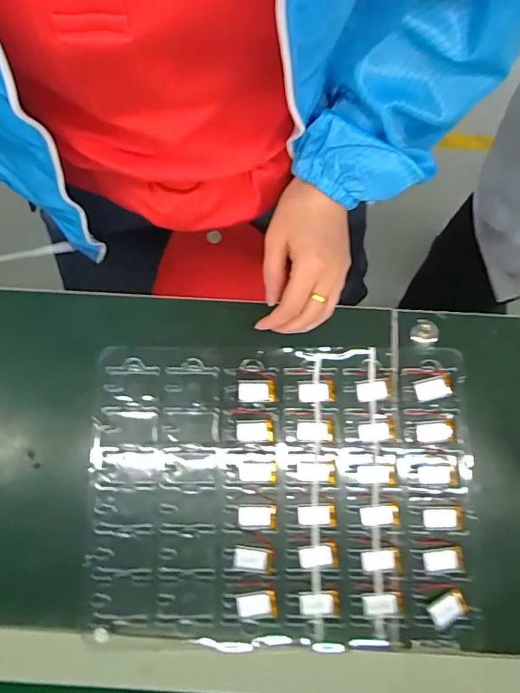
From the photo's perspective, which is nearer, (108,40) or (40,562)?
(108,40)

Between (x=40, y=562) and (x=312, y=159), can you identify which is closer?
(x=312, y=159)

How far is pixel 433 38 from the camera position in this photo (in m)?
0.295

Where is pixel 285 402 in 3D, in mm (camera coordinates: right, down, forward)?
(23, 51, 425)

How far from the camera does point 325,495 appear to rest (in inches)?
16.21

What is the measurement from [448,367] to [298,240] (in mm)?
186

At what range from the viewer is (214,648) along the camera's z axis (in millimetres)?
388

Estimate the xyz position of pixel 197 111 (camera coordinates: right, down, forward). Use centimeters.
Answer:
(-3.6, -13.5, 26.6)

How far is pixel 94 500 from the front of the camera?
0.407 metres

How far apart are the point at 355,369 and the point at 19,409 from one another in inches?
12.38

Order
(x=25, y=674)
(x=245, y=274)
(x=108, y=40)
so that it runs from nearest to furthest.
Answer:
(x=108, y=40) < (x=25, y=674) < (x=245, y=274)

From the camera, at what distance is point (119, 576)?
0.397m

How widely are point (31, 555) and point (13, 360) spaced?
7.00 inches

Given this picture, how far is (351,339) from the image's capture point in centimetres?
45.4

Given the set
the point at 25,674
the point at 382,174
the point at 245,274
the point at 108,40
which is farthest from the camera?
the point at 245,274

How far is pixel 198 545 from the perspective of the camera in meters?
0.406

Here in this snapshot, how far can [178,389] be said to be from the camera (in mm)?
425

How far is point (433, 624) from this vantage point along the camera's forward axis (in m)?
0.388

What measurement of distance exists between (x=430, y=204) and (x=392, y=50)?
932mm

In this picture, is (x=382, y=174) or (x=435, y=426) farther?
(x=435, y=426)

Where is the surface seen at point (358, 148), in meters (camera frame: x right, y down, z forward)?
(0.071, -0.142, 0.333)

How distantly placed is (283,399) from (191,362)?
0.091 metres

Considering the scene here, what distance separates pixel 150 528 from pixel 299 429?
0.515 ft
